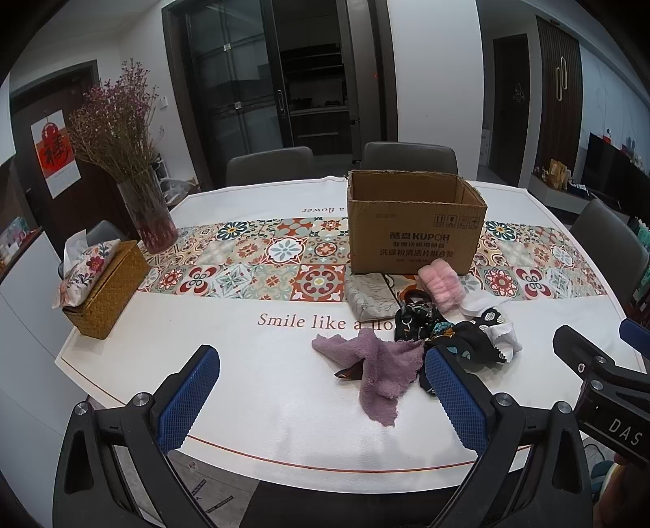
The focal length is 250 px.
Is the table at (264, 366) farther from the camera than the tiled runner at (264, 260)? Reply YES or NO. NO
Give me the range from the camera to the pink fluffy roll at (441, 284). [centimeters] The pink fluffy roll at (441, 284) sits about 36.9 centimeters away.
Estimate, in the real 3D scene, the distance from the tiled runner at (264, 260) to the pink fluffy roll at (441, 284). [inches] I get 14.4 inches.
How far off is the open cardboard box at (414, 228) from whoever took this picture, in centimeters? The open cardboard box at (414, 228) sits about 38.0 centimeters away.
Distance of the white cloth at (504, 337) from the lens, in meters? Roughly 0.260 meters.
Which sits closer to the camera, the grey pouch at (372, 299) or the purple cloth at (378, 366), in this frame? Should be the purple cloth.
